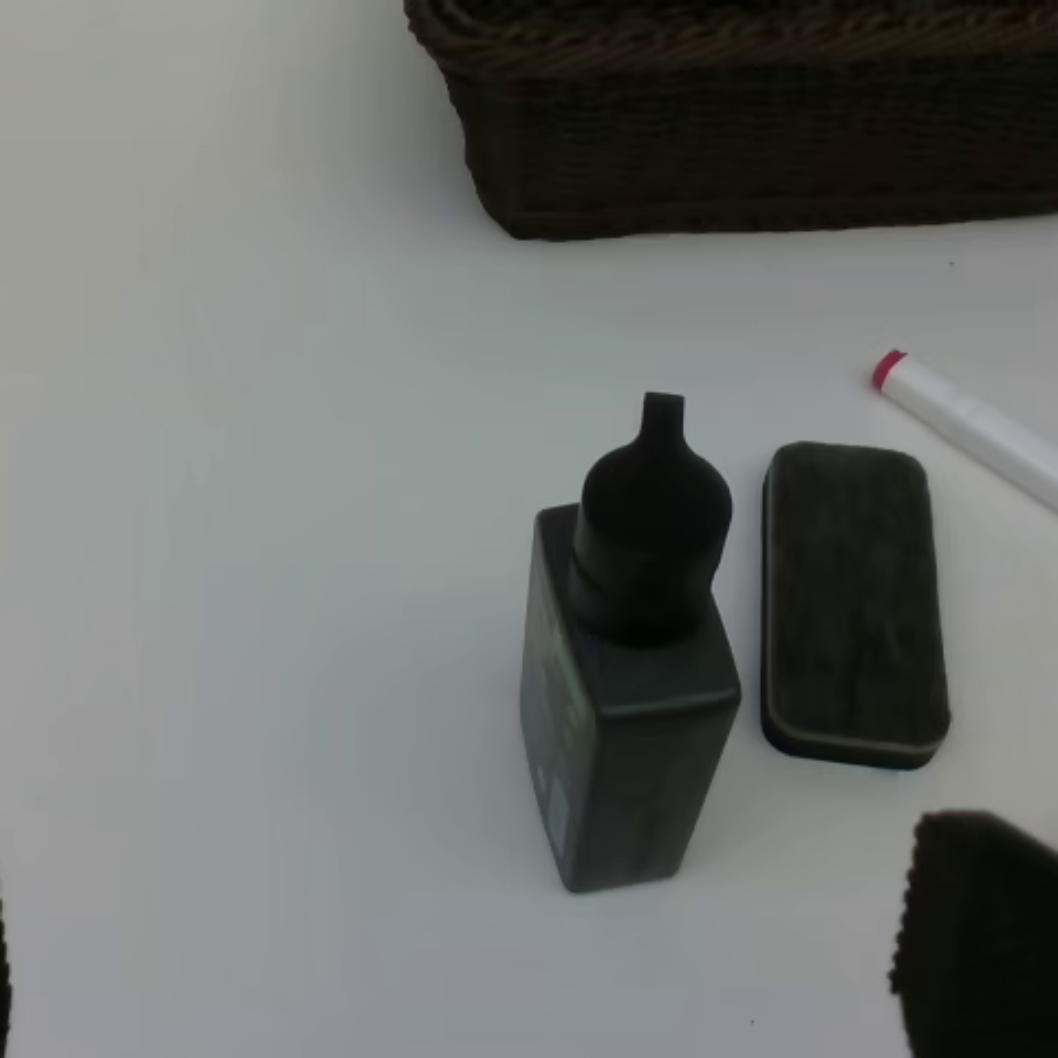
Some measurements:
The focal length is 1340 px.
In the picture, would the dark green pump bottle located at (633, 664) be moved right or left to get to the black eraser located at (854, 602)? Right
Quick one: the black eraser located at (854, 602) narrower than 0.023 metres? Answer yes or no. No
